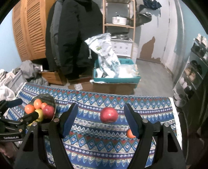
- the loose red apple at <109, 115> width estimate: 6.9 centimeters
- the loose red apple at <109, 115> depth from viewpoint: 27.8 centimeters
